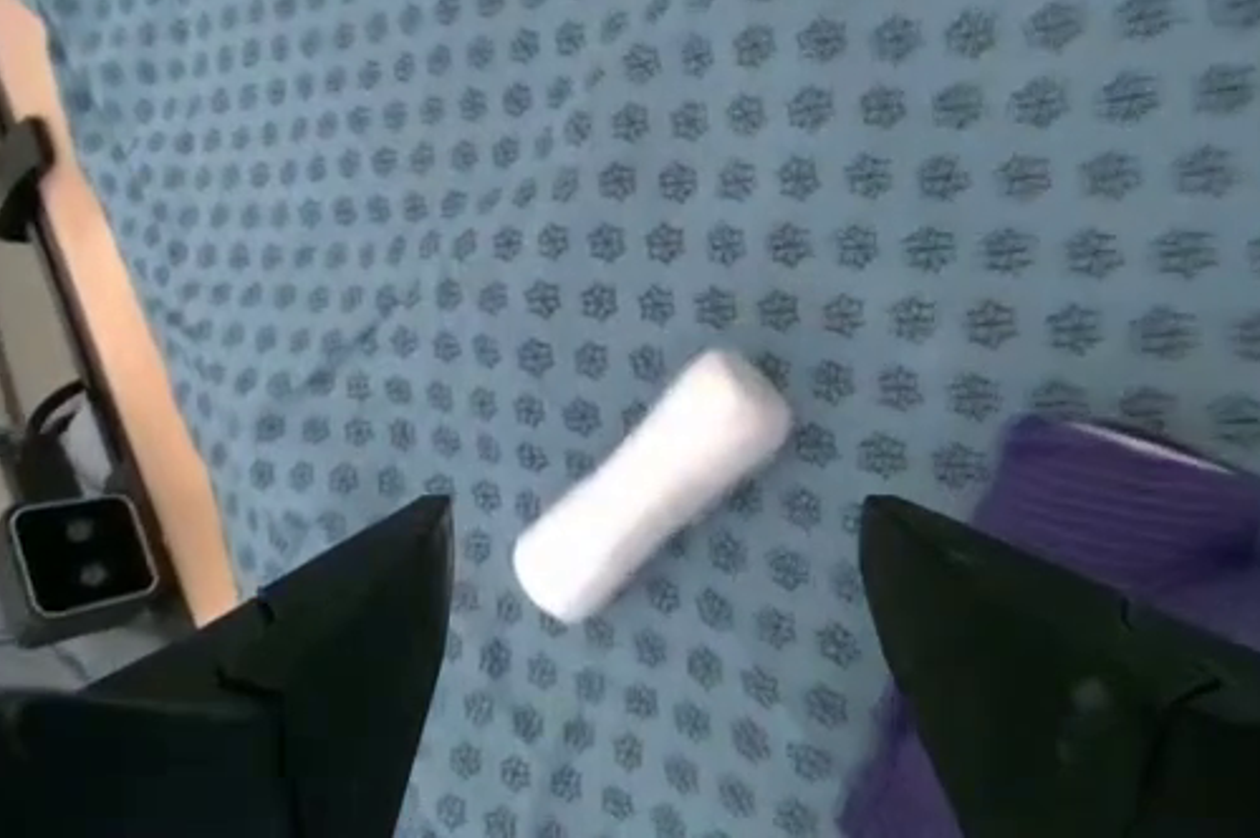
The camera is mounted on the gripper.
Operator: The tube — real length?
A) 151 mm
B) 76 mm
Robot: B
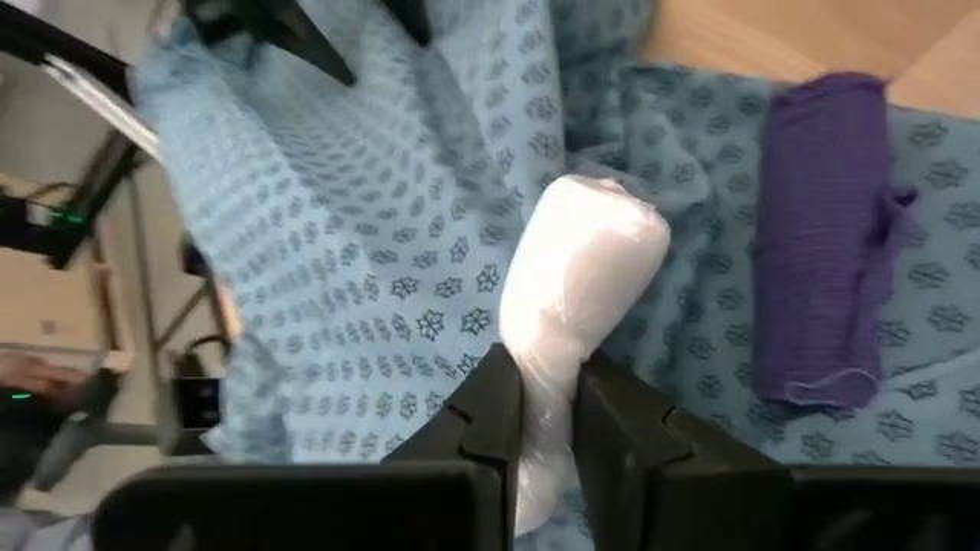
Operator: The dark blue block — real length?
A) 54 mm
B) 115 mm
C) 245 mm
Robot: B
